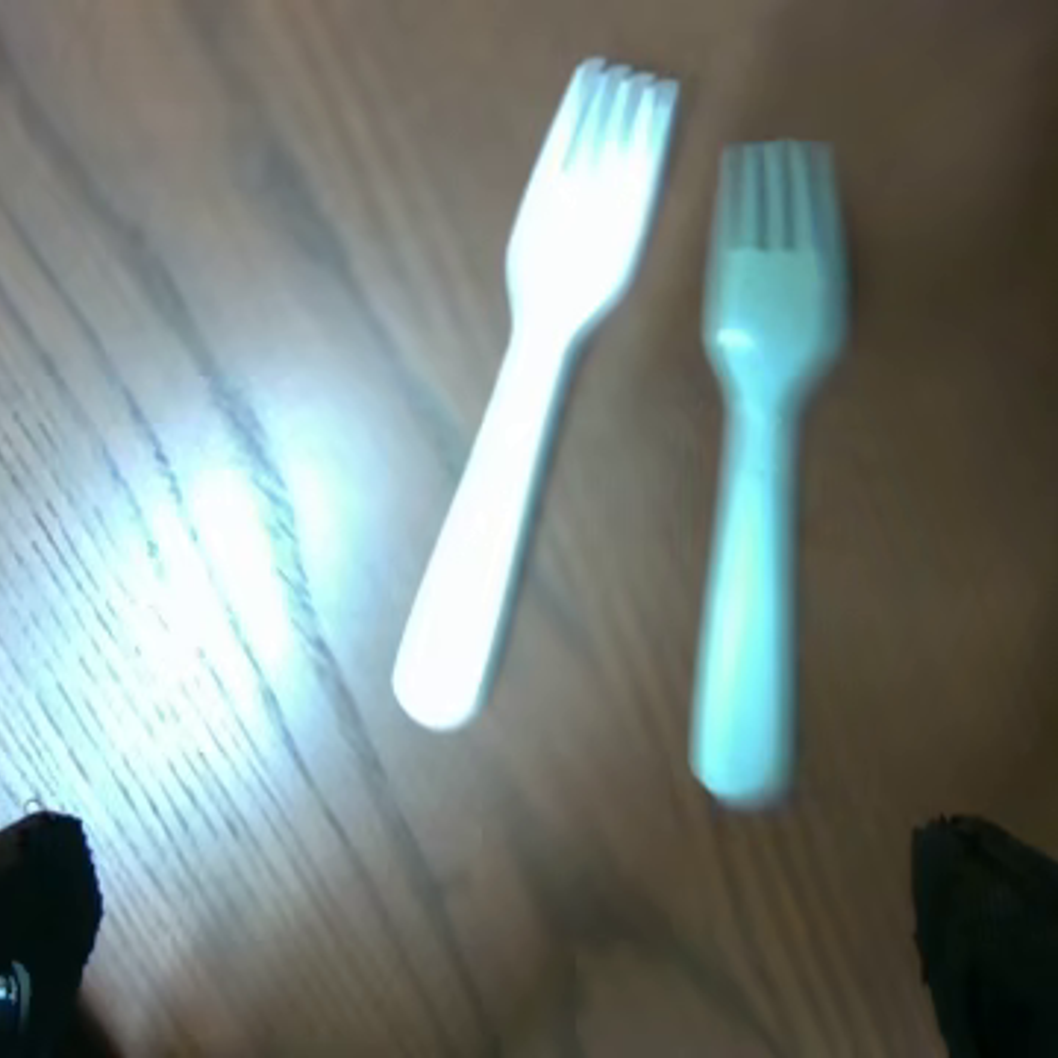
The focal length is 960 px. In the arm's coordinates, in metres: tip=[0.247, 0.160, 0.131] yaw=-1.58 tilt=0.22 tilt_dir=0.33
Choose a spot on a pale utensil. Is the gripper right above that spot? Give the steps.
Pale utensil: at (583, 218)
Spot straight below the gripper: (529, 520)
Offset right in the picture ≈ 0.011 m
Offset up in the picture ≈ 0.072 m
Picture right, in the arm's axes = (cos(yaw), sin(yaw)) = (cos(-1.58), sin(-1.58)) = (-0.009, -1.000)
Picture up, in the arm's axes = (-sin(yaw), cos(yaw)) = (1.000, -0.009)
Move = offset right * picture right + offset up * picture up = 0.011 * (-0.009, -1.000) + 0.072 * (1.000, -0.009) = (0.072, -0.012) m
Goal = tip + move = (0.247, 0.160) + (0.072, -0.012) = (0.319, 0.148) m
Distance to move = sqrt(0.072^2 + (-0.012)^2) = 0.073 m
Lined up (within 0.02 m)? 0.073 >= 0.02, so no
